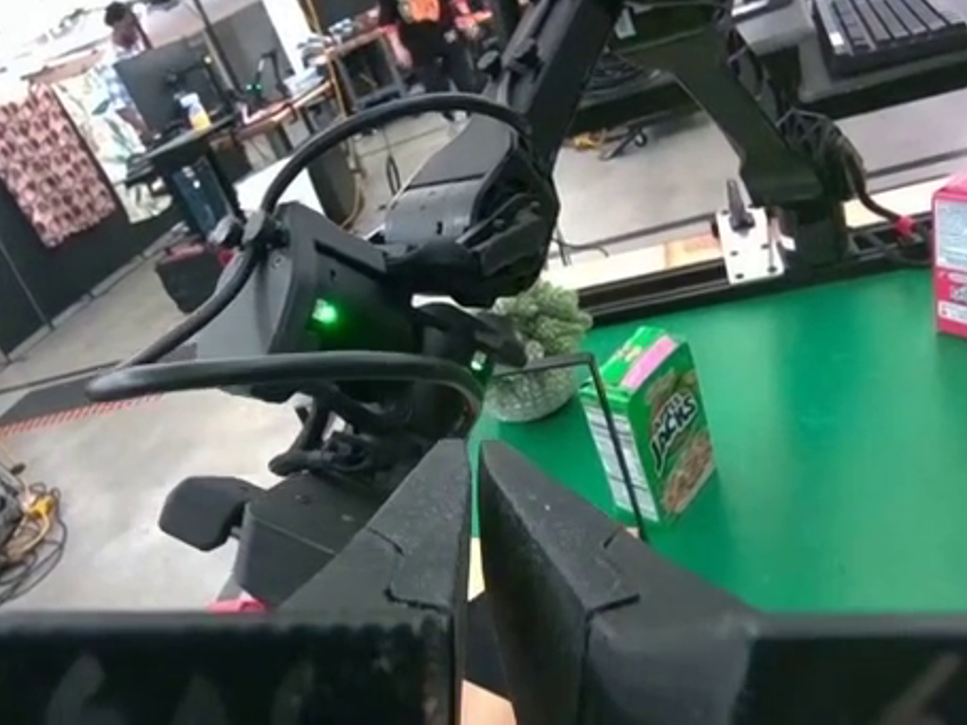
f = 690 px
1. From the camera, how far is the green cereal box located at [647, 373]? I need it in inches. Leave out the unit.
17.3
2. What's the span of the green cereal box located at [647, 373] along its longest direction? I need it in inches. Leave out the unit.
5.1
